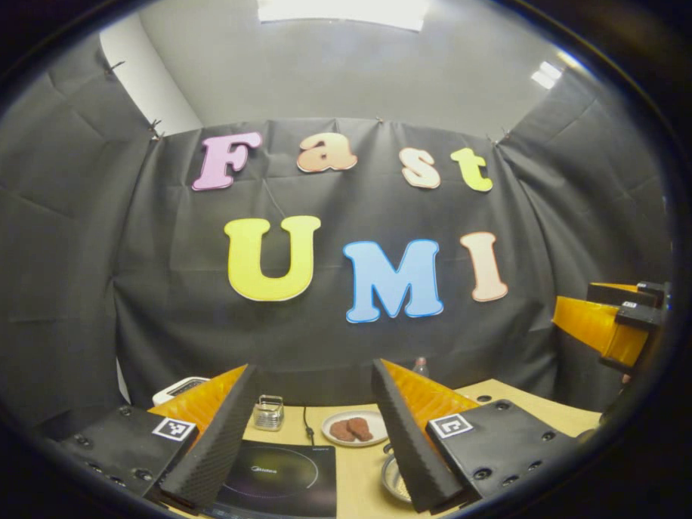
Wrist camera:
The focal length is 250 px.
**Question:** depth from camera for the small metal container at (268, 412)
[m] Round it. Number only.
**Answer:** 0.56

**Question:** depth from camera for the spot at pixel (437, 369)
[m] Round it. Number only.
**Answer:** 0.78

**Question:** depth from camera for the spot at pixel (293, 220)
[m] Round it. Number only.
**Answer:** 0.85

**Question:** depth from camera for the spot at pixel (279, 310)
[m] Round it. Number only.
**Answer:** 0.78

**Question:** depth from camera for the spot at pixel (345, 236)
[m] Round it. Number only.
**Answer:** 0.87

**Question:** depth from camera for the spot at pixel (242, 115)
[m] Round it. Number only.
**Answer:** 2.14

